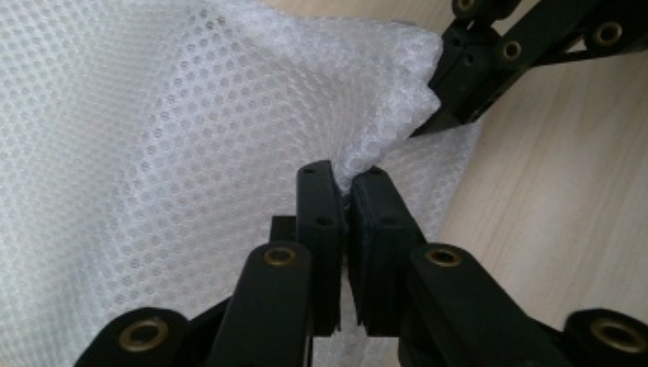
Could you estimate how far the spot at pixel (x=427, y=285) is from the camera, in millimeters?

The spot at pixel (x=427, y=285) sits about 67 millimeters away.

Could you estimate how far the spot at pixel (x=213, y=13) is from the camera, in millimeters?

The spot at pixel (x=213, y=13) sits about 137 millimeters away.

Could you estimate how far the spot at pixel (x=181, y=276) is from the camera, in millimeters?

The spot at pixel (x=181, y=276) sits about 132 millimeters away.

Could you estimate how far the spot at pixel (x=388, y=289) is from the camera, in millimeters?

The spot at pixel (x=388, y=289) sits about 82 millimeters away.

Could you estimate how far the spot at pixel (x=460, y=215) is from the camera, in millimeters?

The spot at pixel (x=460, y=215) sits about 151 millimeters away.

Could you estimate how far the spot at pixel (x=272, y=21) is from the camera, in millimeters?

The spot at pixel (x=272, y=21) sits about 134 millimeters away.

